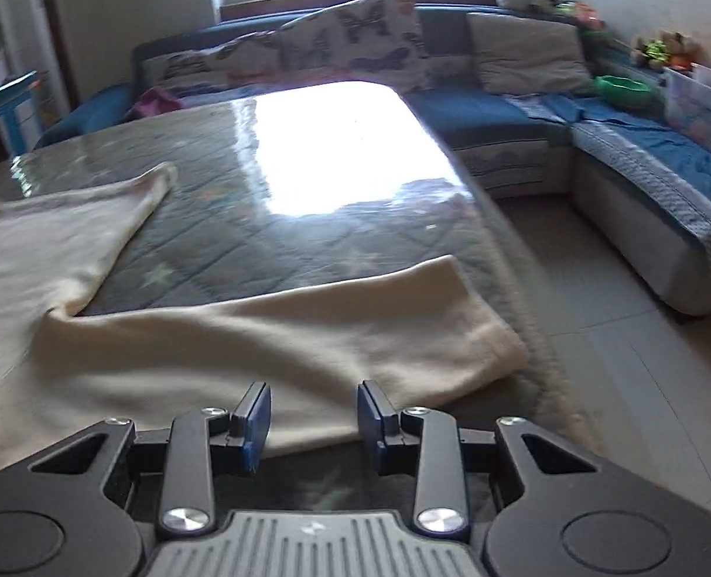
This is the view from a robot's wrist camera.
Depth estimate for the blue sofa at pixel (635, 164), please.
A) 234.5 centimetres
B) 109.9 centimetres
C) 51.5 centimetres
B
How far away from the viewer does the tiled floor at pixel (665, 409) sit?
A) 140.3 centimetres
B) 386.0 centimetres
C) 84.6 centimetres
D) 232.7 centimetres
C
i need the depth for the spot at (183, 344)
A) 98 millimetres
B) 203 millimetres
B
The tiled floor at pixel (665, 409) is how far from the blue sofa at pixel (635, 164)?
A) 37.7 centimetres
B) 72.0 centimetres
B
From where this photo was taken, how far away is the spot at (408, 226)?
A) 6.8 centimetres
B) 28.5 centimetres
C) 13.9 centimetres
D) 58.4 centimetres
B
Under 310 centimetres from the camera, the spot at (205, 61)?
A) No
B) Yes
B
